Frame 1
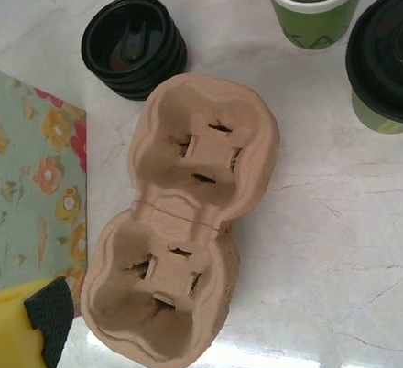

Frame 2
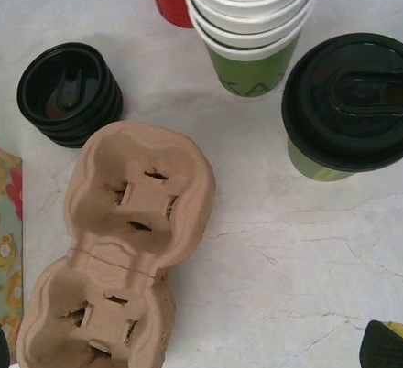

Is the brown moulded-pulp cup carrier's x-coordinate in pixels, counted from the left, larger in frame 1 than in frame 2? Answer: yes
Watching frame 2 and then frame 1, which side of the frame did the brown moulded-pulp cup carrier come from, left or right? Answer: left
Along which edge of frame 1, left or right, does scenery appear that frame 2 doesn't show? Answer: left
